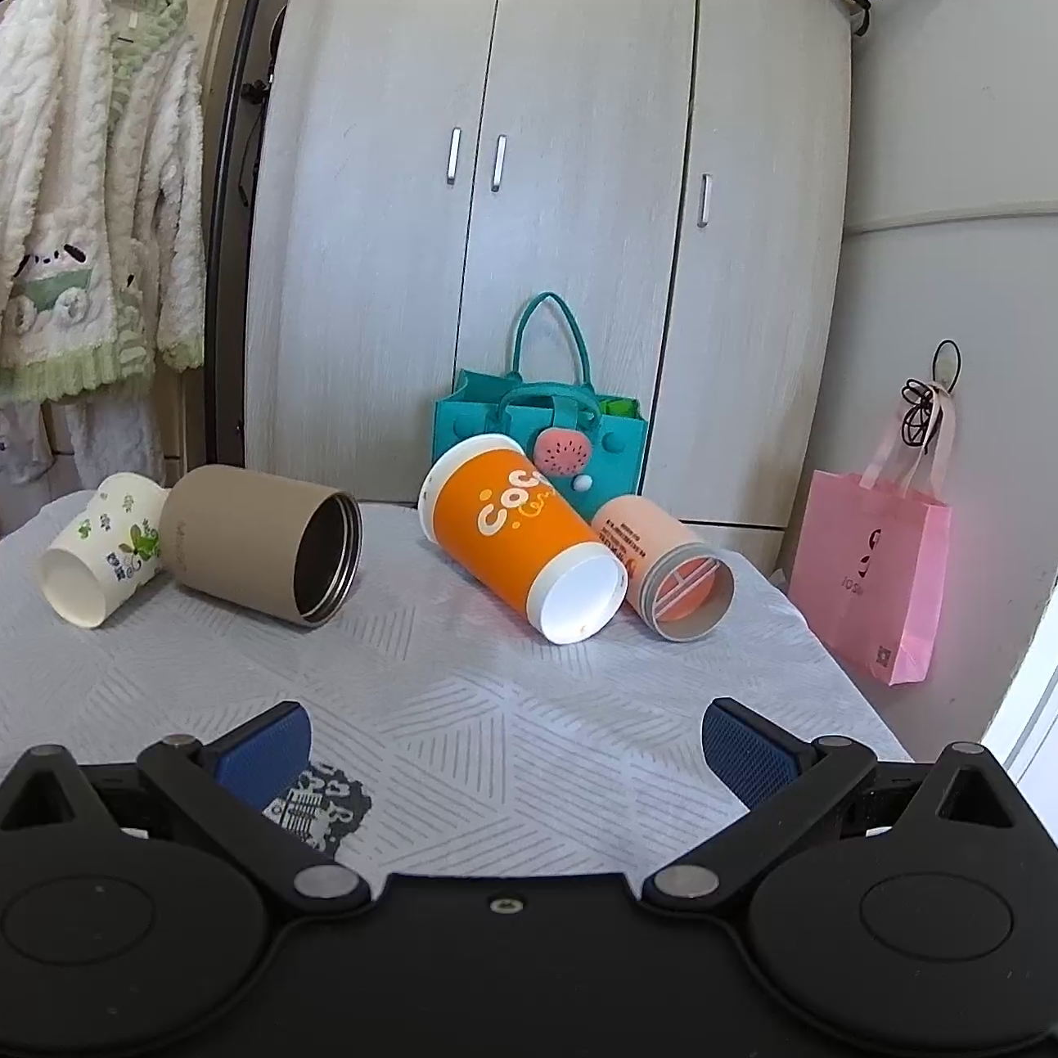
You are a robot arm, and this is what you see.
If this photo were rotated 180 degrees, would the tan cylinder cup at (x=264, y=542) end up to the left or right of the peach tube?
Right
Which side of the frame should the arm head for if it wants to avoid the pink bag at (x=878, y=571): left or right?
Left
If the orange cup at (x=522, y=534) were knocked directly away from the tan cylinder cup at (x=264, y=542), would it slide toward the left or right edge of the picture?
Right
